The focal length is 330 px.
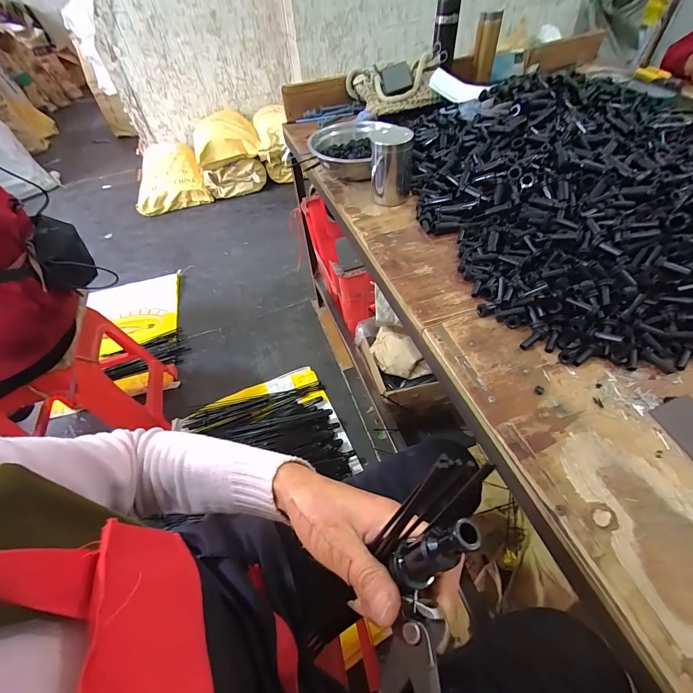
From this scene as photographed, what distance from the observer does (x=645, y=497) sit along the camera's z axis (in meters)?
0.323

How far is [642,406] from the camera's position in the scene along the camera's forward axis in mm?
381

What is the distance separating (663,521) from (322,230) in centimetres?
108.0

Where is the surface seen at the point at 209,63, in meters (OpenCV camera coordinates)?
(-0.819, -1.689, 1.993)

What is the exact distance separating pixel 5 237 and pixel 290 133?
0.700m

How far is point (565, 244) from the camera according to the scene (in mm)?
482

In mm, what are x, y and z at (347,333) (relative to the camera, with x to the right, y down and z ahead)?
(3, -47, 1232)

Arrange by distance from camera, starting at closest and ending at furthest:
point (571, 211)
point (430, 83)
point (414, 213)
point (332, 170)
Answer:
point (571, 211)
point (414, 213)
point (332, 170)
point (430, 83)

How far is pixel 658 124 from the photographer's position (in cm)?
72.6

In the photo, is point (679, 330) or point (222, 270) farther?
point (222, 270)

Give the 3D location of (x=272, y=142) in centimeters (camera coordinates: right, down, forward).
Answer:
(-43.6, -120.9, 198.0)

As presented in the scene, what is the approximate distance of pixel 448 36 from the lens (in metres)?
0.892

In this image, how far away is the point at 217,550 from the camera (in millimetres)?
405

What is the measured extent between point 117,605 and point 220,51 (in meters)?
2.654

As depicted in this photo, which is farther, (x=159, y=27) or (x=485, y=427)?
(x=159, y=27)

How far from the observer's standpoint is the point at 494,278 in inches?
19.90

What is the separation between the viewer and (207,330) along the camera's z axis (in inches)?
57.95

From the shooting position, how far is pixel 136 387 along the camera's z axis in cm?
132.5

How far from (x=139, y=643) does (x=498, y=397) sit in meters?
0.381

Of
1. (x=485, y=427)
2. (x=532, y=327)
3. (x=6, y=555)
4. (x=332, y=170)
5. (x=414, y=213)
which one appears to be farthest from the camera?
(x=332, y=170)

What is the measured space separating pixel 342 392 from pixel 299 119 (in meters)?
0.896

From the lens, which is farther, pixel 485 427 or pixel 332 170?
pixel 332 170

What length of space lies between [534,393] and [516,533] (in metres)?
0.730
